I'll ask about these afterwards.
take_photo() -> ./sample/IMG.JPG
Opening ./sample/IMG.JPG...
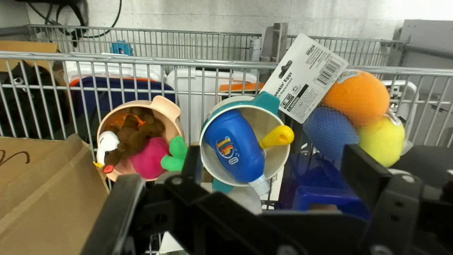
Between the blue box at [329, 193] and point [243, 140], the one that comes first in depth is the blue box at [329, 193].
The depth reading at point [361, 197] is 14 centimeters.
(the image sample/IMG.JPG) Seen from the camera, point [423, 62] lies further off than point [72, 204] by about 48 centimeters.
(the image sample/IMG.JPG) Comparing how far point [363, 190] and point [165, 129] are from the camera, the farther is point [165, 129].
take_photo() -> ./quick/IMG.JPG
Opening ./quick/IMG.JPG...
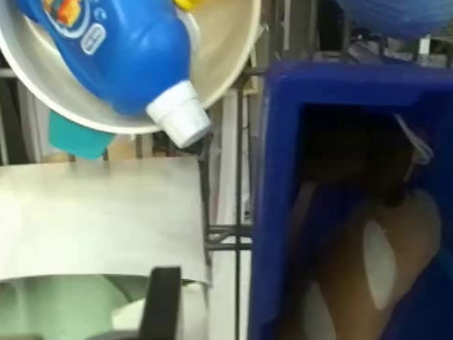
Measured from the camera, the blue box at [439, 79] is 26 centimeters away.
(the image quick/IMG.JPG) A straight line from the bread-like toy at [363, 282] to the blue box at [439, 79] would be 18 centimeters long.
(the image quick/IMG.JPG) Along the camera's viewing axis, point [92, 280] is 31 centimeters out.
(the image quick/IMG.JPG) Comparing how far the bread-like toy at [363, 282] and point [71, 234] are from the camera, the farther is the bread-like toy at [363, 282].
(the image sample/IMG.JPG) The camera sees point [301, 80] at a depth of 36 centimeters.
